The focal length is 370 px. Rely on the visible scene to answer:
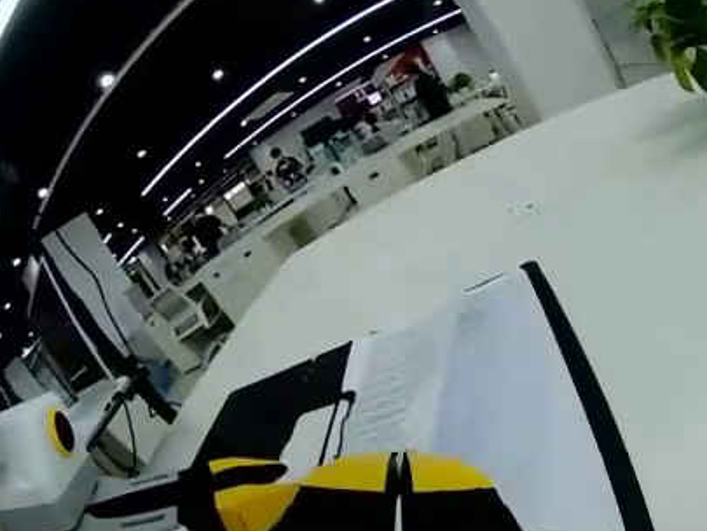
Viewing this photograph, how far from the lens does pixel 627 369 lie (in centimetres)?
18.6

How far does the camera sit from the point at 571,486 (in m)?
0.139

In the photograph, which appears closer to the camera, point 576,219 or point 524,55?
point 576,219

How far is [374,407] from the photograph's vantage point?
0.994 feet

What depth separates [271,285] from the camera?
1.042 metres

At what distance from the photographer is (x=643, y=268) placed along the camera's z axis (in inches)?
9.71

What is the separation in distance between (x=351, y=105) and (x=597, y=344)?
16.991 ft

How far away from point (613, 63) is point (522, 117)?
1192 millimetres

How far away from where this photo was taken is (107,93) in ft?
7.995

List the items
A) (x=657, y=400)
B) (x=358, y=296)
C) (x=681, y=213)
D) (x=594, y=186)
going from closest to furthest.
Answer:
(x=657, y=400)
(x=681, y=213)
(x=594, y=186)
(x=358, y=296)

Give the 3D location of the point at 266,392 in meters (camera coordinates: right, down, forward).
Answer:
(-0.124, 0.173, 0.482)

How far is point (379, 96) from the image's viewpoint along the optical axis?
481.9 centimetres

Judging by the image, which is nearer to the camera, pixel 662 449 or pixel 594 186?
pixel 662 449

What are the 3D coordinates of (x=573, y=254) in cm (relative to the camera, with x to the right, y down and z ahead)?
(22.3, -1.5, 33.0)

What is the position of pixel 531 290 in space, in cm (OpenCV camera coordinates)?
(16.5, 2.2, 31.5)

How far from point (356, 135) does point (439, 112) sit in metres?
1.220

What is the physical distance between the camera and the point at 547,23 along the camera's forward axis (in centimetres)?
195.0

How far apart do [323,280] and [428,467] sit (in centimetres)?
68.1

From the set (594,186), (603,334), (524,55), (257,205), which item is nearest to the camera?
(603,334)

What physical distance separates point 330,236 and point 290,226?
2.109 m

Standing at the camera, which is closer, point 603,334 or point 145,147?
point 603,334

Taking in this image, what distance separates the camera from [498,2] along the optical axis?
196.3 centimetres

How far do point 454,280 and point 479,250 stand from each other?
64 mm
